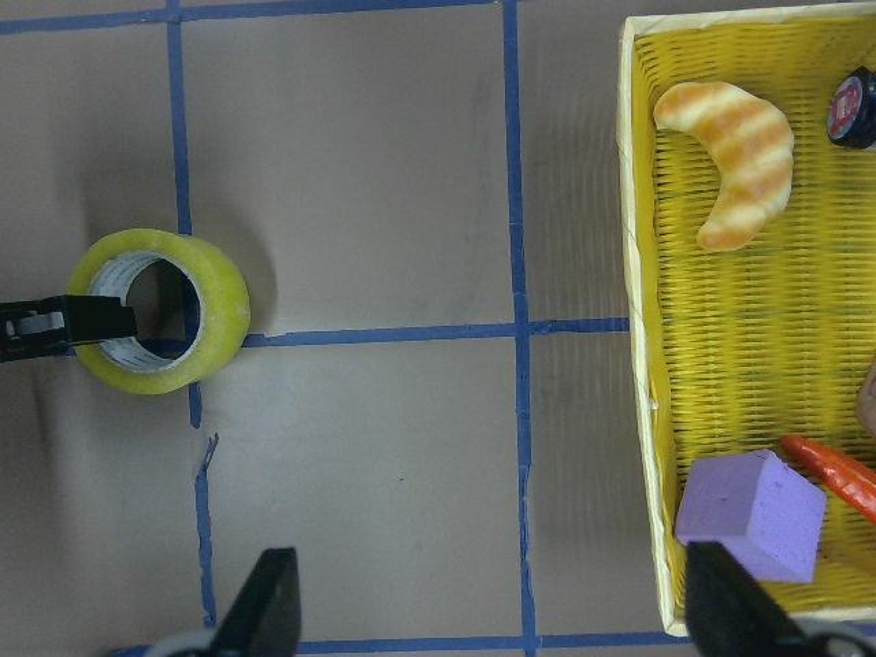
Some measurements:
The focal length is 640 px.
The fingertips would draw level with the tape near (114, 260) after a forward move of 27 cm.
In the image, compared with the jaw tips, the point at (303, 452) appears higher.
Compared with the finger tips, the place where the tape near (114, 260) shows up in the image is higher.
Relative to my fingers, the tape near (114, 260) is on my left.
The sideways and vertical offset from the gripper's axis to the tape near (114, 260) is 23 cm left and 8 cm up.
